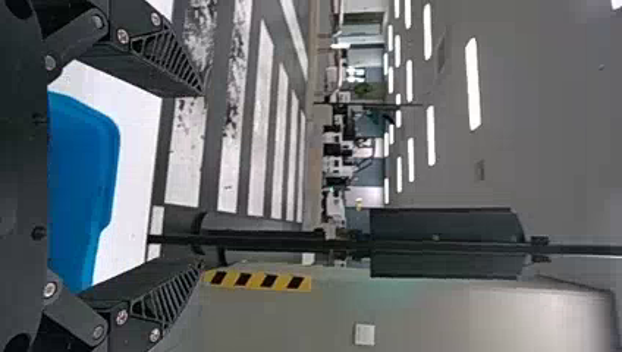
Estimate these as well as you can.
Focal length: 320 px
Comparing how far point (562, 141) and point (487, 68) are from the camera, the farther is point (487, 68).
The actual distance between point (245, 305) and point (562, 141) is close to 9.0 ft.
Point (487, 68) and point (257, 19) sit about 9.4 ft from each other.
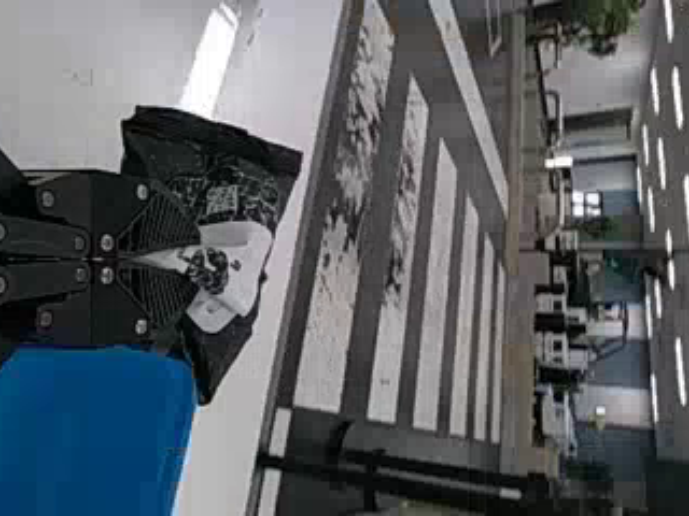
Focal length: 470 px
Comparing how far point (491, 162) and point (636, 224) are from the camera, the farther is point (636, 224).
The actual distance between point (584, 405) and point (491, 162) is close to 29.2 ft.
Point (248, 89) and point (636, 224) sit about 43.3 ft from each other.
